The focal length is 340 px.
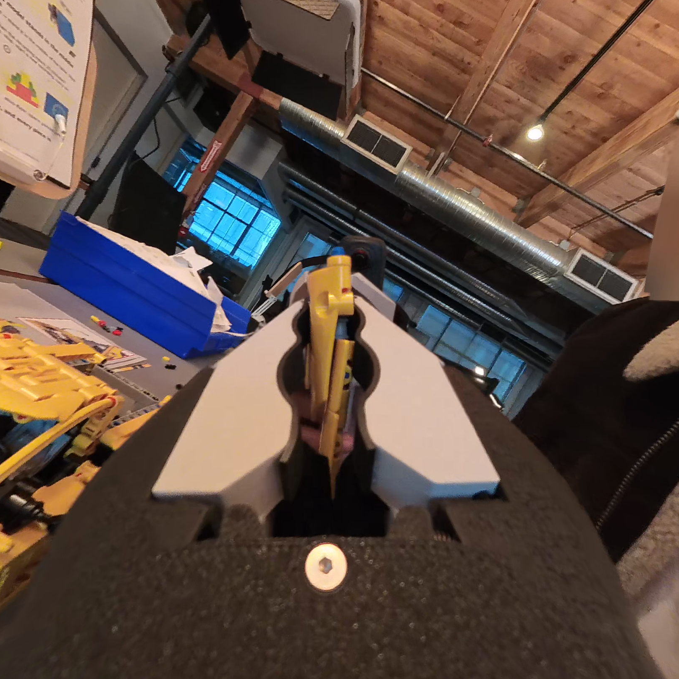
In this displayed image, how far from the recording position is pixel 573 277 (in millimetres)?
3445

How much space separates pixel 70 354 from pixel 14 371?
9.5 cm

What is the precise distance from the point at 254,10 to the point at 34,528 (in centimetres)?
94.6

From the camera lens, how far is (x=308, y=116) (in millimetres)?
3537

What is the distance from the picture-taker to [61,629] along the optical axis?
47 mm

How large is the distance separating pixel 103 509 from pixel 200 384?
0.110 ft

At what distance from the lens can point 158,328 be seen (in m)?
0.514

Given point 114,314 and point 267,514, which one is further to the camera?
point 114,314

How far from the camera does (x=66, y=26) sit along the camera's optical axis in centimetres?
38.9

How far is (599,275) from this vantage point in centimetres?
349.1

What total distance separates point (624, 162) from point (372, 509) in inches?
138.74

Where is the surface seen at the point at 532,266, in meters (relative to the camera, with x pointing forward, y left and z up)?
(3.740, -2.111, 0.811)

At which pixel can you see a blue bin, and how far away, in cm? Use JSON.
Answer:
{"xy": [136, 277], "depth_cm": 50.5}

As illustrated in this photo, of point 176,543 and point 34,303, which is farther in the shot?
point 34,303

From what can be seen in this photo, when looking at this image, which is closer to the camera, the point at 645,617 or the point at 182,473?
the point at 182,473

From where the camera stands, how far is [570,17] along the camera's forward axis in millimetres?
2206

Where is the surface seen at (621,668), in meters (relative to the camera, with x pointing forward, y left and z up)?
(0.045, -0.036, -0.042)

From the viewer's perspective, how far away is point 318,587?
4.9cm
